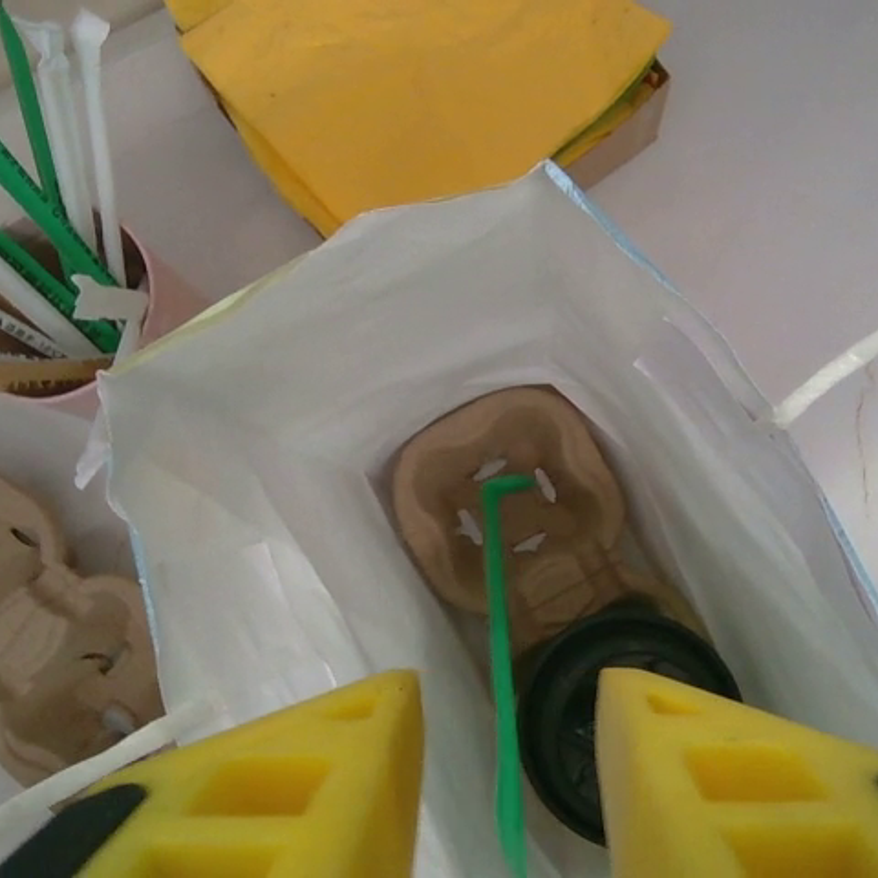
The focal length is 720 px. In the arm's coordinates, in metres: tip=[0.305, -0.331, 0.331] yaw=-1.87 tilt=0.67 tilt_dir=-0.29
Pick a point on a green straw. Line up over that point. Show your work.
Green straw: at (494, 604)
Spot straight below the gripper: (514, 629)
Offset right in the image ≈ -0.010 m
Offset up in the image ≈ 0.013 m
Image right, in the arm's axes = (cos(yaw), sin(yaw)) = (cos(-1.87), sin(-1.87)) = (-0.295, -0.956)
Image up, in the arm's axes = (-sin(yaw), cos(yaw)) = (0.956, -0.295)
Move = offset right × image right + offset up × image up = -0.010 × (-0.295, -0.956) + 0.013 × (0.956, -0.295) = (0.015, 0.006) m
New position = tip + move = (0.305, -0.331) + (0.015, 0.006) = (0.320, -0.325) m
Distance to move = √(0.015² + 0.006²) = 0.016 m
Lined up before the move (within 0.02 m)? 0.016 < 0.02, so yes
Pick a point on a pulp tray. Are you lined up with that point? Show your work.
Pulp tray: at (507, 503)
Spot straight below the gripper: (514, 629)
Offset right in the image ≈ -0.003 m
Offset up in the image ≈ 0.066 m
Image right, in the arm's axes = (cos(yaw), sin(yaw)) = (cos(-1.87), sin(-1.87)) = (-0.295, -0.956)
Image up, in the arm's axes = (-sin(yaw), cos(yaw)) = (0.956, -0.295)
Move = offset right × image right + offset up × image up = -0.003 × (-0.295, -0.956) + 0.066 × (0.956, -0.295) = (0.064, -0.017) m
New position = tip + move = (0.305, -0.331) + (0.064, -0.017) = (0.369, -0.348) m
Distance to move = √(0.064² + (-0.017)²) = 0.066 m
Lined up (within 0.02 m)? 0.066 ≥ 0.02, so no
